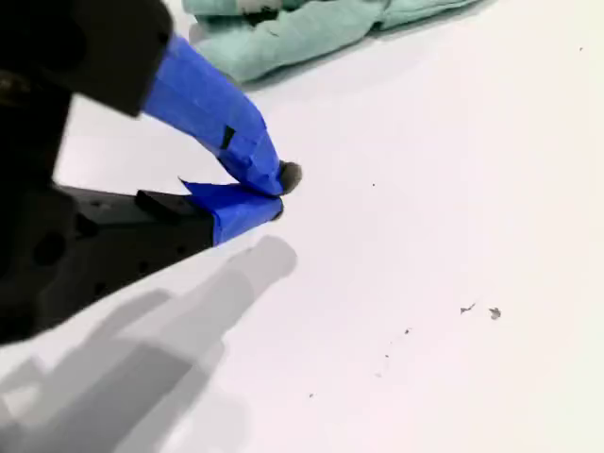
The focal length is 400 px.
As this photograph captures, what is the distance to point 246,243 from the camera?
15.5 cm

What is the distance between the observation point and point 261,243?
0.154 m

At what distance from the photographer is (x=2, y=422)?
0.434 feet

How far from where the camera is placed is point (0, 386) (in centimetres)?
14.1

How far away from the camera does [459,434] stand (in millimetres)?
101

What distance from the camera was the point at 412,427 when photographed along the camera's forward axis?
10.4 cm

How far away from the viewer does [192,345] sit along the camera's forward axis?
13.4 centimetres

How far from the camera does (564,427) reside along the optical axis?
97mm
